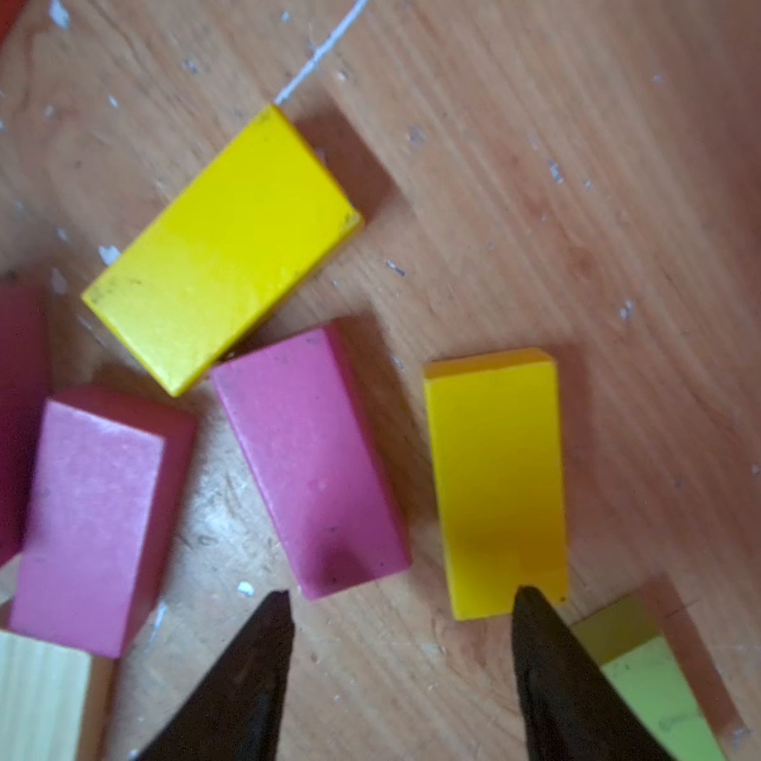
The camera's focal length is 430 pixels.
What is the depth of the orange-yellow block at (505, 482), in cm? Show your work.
Actual span ≈ 3.1 cm
Edge pixels: (435, 490), (563, 477)
Span in pixels = √((563 − 435)² + (490 − 477)²) = 129 px
Distance = focal length × actual span / span in pixels = 430 × 3.1 / 129 = 10.3 cm
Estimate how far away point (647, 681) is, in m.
0.115
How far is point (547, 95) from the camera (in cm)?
10.2
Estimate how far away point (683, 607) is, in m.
0.128
